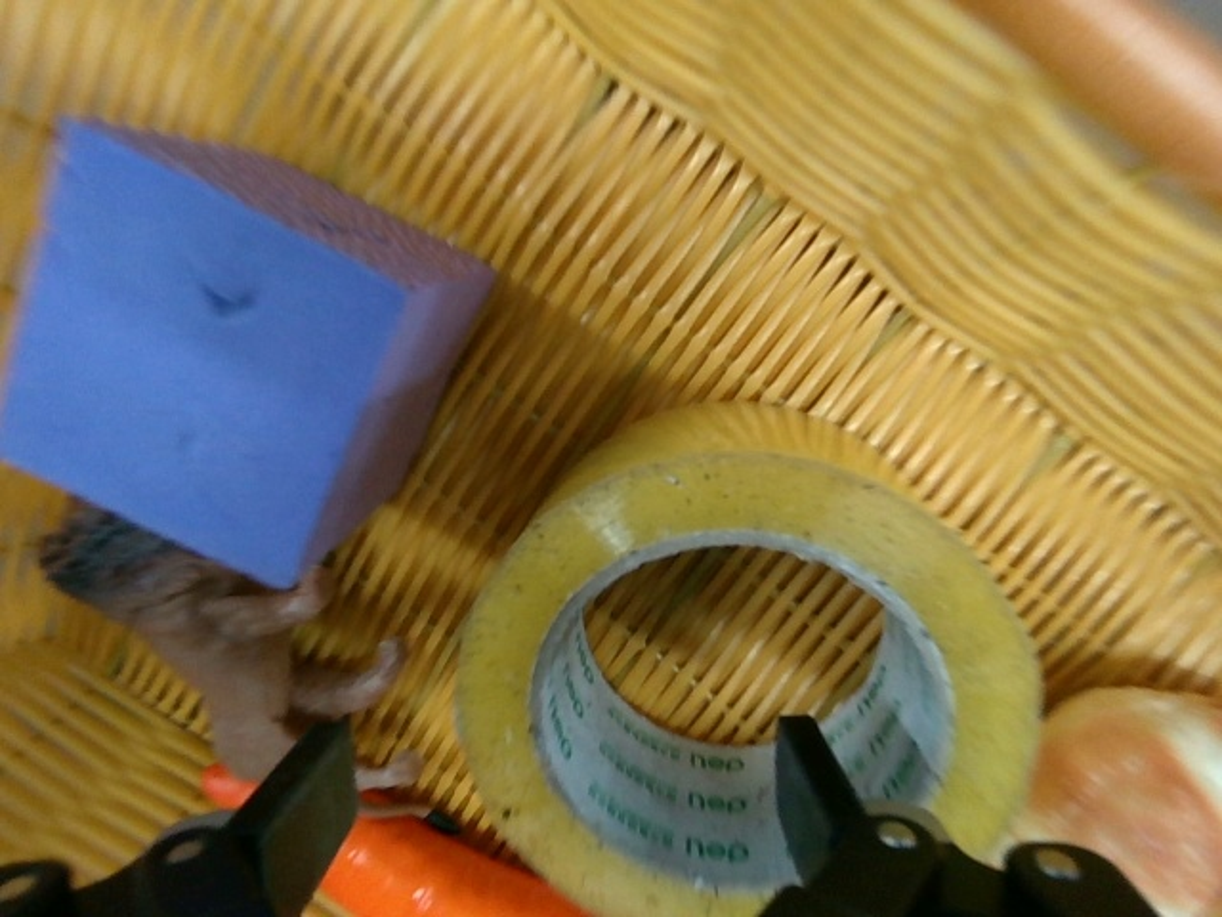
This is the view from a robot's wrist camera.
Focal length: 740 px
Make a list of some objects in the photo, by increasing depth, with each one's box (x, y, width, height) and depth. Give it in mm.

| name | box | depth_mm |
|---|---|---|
| blue foam block | [0, 122, 495, 464] | 121 |
| yellow wicker basket | [0, 0, 1222, 879] | 142 |
| yellow tape roll | [458, 405, 583, 512] | 164 |
| brown animal figurine | [40, 502, 382, 287] | 173 |
| orange plastic carrot | [202, 764, 384, 153] | 193 |

